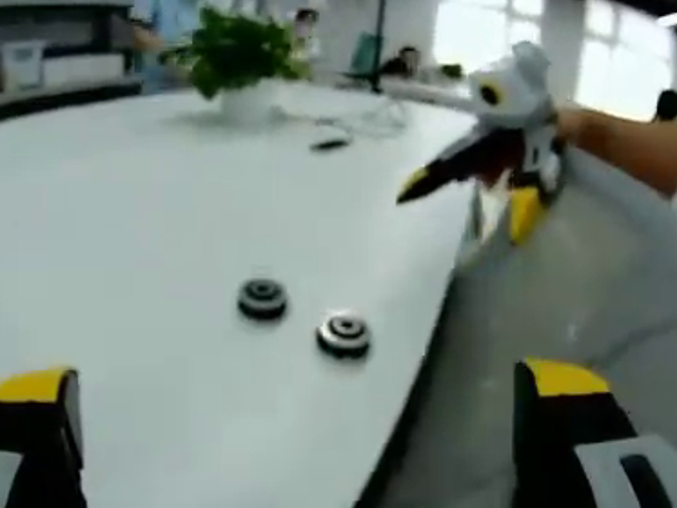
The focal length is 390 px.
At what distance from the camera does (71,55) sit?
1.84 metres

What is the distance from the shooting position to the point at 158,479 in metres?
0.18

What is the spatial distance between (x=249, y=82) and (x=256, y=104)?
7.5 centimetres

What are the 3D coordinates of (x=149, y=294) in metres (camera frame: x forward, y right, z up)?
(0.320, -0.169, -0.042)

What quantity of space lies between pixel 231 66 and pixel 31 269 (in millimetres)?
712

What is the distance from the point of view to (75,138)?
0.68m

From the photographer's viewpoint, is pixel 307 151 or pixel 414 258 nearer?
pixel 414 258

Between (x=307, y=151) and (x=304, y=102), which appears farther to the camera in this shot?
(x=304, y=102)

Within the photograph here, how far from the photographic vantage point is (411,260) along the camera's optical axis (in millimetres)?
454

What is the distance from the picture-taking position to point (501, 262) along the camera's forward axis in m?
0.38

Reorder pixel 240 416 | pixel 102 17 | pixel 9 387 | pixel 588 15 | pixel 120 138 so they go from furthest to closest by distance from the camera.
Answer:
pixel 588 15, pixel 102 17, pixel 120 138, pixel 240 416, pixel 9 387

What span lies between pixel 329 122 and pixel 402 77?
3791 millimetres

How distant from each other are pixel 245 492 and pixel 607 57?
5743mm

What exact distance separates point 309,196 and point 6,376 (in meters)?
0.47

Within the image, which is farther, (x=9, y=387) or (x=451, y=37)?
(x=451, y=37)

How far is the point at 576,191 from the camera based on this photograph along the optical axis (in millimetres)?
304

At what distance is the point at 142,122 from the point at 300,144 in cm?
42.9

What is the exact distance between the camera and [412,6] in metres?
4.47

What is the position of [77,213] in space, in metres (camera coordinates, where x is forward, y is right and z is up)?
(0.414, -0.336, 0.042)

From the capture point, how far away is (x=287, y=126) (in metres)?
1.00

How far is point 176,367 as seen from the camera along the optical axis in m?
0.26

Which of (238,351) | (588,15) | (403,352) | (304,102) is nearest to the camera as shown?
(238,351)

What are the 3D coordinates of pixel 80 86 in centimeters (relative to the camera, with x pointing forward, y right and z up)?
(191.6, -166.7, 104.7)
